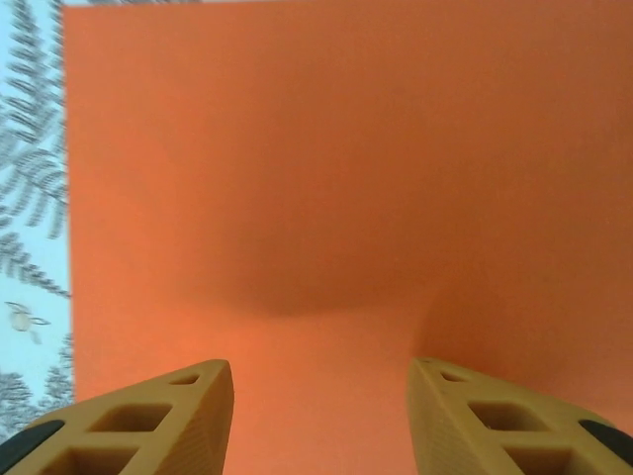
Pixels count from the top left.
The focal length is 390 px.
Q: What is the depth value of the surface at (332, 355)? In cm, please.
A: Its depth is about 11 cm.
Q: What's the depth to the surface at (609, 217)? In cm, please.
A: The surface at (609, 217) sits about 8 cm away.
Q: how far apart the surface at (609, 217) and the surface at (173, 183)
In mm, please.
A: Around 109 mm, point to point.
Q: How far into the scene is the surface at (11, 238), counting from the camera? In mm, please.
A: Depth: 133 mm.
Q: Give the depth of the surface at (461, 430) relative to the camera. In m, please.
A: That's 0.06 m.
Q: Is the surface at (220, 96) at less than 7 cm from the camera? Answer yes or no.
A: No
